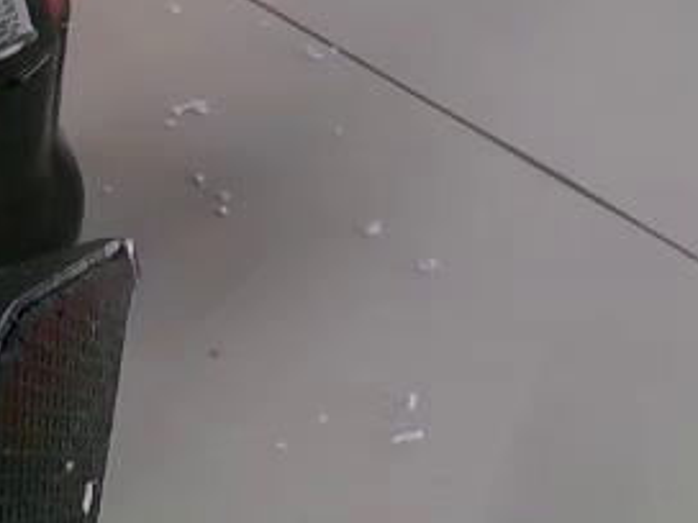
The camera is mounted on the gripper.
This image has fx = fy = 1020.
The range from the camera to the spot at pixel (x=219, y=73) is 30 cm.
The distance from the camera to the spot at pixel (x=80, y=426) is 9 cm.
The spot at pixel (x=32, y=91) is at a depth of 19 cm.
The spot at pixel (x=186, y=198) sits 27 cm from the camera.
Along the camera's viewing axis, the spot at pixel (x=16, y=114) is 19 cm out.
In this image, the depth of the spot at pixel (x=545, y=193) is roughly 29 cm.
Looking through the camera, the spot at pixel (x=573, y=334) is about 27 cm away.
Straight-line distance, the spot at pixel (x=219, y=73) to the spot at pixel (x=32, y=91): 11 cm.
